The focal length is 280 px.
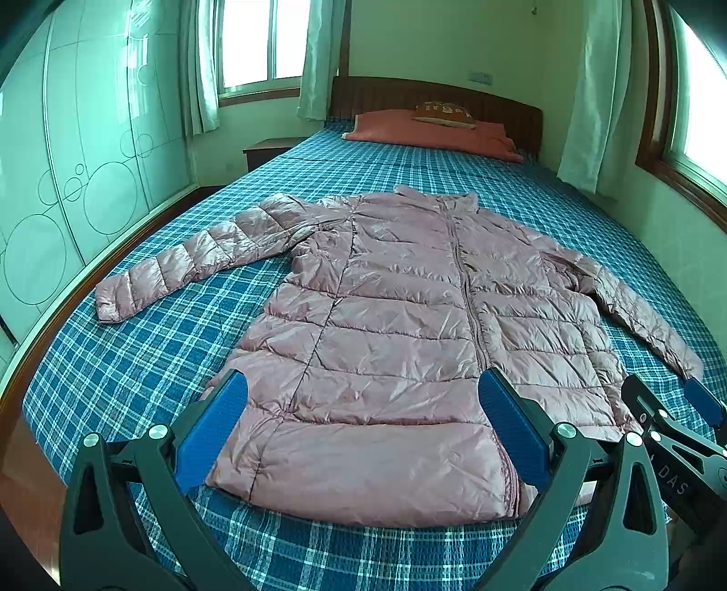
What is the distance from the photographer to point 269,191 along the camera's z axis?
0.685 meters

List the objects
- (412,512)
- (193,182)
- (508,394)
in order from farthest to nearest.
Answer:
1. (193,182)
2. (412,512)
3. (508,394)

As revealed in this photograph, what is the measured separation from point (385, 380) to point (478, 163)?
1.198 m

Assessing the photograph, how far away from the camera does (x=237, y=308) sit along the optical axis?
0.339 m

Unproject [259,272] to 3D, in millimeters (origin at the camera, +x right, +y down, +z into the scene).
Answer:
(-158, -38, 399)

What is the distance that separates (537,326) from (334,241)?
318 mm

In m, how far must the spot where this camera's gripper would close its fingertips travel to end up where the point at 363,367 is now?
0.137

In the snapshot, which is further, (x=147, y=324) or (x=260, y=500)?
(x=147, y=324)

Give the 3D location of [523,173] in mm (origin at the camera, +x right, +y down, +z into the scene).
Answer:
(742, -579, 1079)

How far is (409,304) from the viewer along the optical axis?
33.6cm

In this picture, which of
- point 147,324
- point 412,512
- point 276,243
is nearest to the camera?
point 412,512

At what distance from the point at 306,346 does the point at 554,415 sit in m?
0.265

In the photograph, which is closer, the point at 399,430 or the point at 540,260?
the point at 399,430

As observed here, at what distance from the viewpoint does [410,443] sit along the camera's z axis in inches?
7.50

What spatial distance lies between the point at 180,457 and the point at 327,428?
0.162 m

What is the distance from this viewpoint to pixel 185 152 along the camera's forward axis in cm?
192.3

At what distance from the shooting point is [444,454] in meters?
0.179

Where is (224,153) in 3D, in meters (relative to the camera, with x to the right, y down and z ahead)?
(-1.248, -1.276, 2.037)

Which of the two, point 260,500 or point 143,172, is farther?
point 143,172

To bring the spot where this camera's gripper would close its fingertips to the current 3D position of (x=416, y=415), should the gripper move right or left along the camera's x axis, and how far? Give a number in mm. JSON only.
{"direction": "right", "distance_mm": 43}

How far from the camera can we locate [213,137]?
1947mm

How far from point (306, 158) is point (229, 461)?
3.412ft

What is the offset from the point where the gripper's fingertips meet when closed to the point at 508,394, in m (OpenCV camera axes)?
(0.049, -0.002, -0.047)

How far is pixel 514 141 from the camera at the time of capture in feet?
5.230

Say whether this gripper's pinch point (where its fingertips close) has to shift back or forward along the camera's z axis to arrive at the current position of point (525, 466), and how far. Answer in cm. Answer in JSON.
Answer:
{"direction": "back", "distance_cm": 6.8}

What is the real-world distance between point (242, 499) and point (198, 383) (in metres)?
0.136

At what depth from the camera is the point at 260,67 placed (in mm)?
1668
